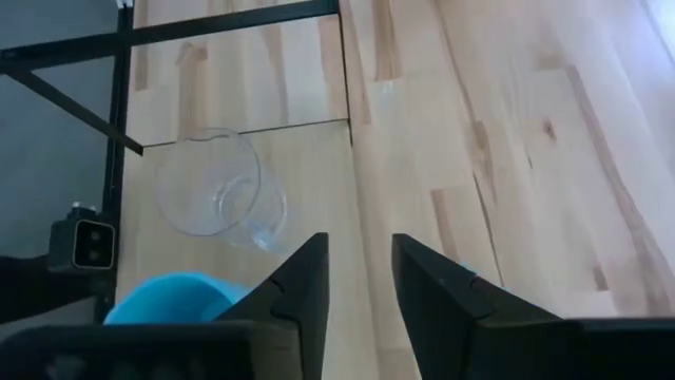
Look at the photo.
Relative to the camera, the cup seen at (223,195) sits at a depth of 31 cm.
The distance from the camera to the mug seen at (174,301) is 23 cm.
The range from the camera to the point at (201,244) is 30 cm.
